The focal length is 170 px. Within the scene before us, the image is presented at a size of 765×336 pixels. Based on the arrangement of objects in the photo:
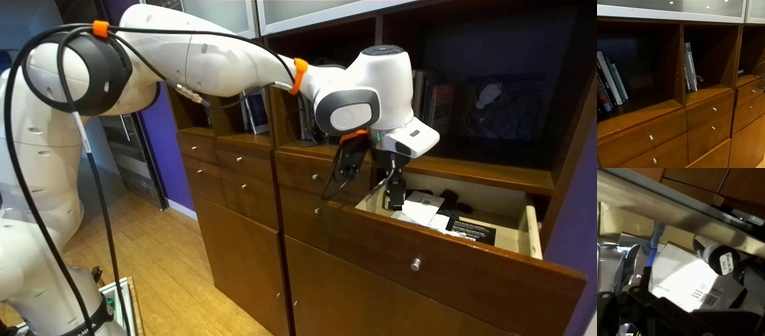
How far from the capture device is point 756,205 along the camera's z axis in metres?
0.166

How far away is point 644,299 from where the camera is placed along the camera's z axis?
0.102 metres

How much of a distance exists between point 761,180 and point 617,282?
0.176 metres

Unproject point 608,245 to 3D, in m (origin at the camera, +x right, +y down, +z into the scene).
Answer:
(-0.072, -0.006, 0.166)

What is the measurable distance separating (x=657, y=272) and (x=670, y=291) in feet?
0.121

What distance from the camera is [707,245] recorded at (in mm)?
189

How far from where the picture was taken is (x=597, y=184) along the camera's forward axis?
3.32 inches

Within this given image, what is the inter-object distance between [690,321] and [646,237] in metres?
0.120

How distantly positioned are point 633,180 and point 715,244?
0.334 ft

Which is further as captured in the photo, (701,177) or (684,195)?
(701,177)

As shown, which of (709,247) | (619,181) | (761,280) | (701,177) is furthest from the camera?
(701,177)

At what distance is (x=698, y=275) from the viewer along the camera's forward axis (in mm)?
229

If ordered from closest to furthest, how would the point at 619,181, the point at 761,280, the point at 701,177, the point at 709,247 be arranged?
the point at 619,181 → the point at 761,280 → the point at 709,247 → the point at 701,177

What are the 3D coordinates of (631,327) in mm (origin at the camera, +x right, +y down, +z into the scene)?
(-66, 101, 225)

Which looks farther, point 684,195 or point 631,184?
point 684,195

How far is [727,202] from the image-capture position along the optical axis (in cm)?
21.6

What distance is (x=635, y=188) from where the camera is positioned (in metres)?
0.097

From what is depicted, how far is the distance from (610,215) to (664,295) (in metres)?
0.124

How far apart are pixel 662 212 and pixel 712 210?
90mm

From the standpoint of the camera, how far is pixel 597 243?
15.4cm

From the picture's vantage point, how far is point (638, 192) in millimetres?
95

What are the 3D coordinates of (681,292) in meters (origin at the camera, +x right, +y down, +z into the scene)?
(0.001, 0.055, 0.232)

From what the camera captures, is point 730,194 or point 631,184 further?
point 730,194
